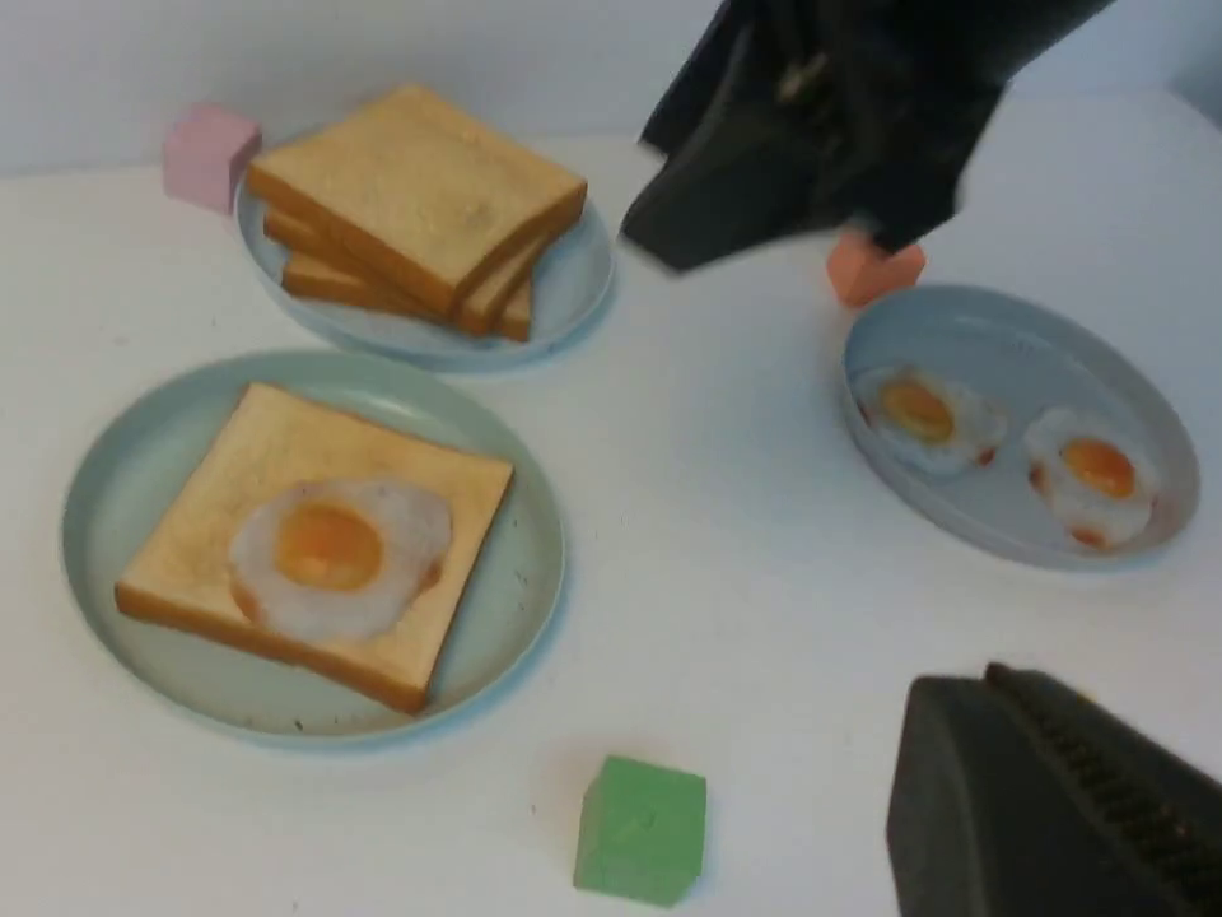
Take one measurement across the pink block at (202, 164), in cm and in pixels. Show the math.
Physical size ≈ 4.9 cm
Edge pixels: (188, 200), (226, 110)
Size in the image = √((226 - 188)² + (200 - 110)²) = 98 px
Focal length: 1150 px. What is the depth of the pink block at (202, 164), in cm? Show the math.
Depth = focal length · physical size / size in the image = 1150 · 4.9 / 98 = 57.5 cm
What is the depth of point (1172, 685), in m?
0.520
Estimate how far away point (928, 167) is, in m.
0.268
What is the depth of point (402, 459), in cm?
44.5
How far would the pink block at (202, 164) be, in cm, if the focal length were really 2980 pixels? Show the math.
Depth = focal length · physical size / size in the image = 2980 · 4.9 / 98 = 149.0 cm
